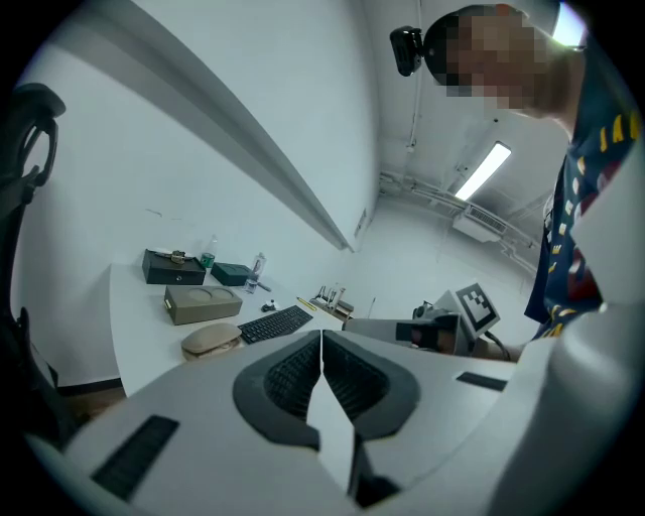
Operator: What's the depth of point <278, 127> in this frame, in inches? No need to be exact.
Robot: Approx. 21 inches.
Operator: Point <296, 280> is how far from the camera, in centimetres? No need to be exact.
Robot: Approx. 177 centimetres.
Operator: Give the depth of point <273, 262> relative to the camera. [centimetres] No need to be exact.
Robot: Approx. 122 centimetres.
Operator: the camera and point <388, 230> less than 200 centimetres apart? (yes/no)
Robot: No.
